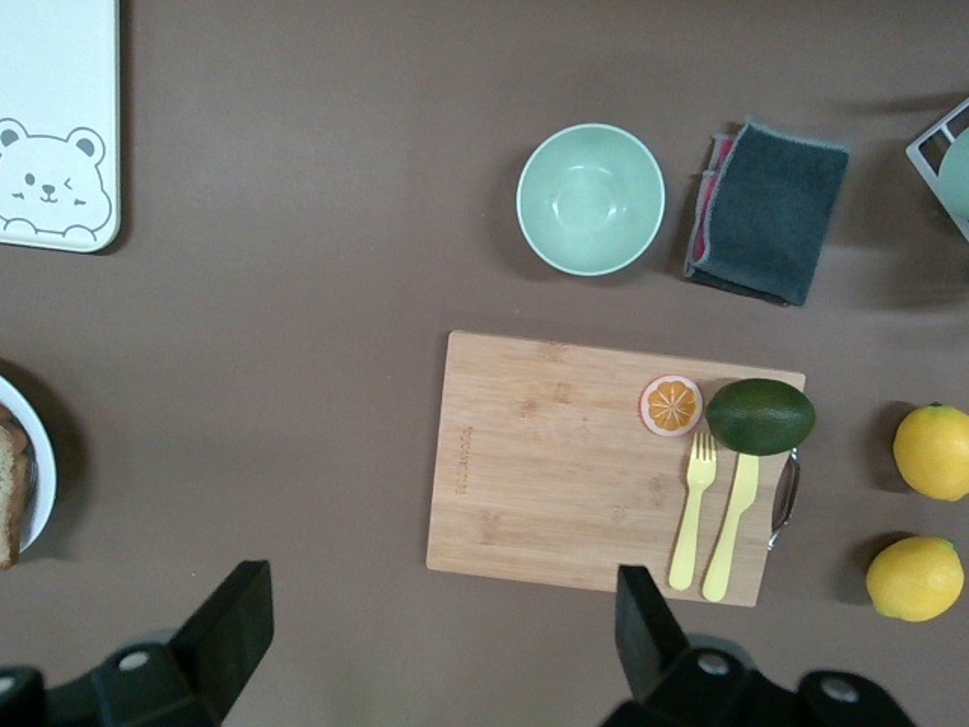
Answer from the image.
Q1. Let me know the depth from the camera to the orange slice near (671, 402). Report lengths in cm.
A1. It's 53.6cm away.

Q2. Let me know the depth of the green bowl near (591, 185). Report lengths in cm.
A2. It's 50.9cm away.

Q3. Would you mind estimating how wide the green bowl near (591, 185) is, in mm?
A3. Close to 119mm.

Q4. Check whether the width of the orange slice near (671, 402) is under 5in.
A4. Yes

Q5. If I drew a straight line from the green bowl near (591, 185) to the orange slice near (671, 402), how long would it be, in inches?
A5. It's about 8.2in.

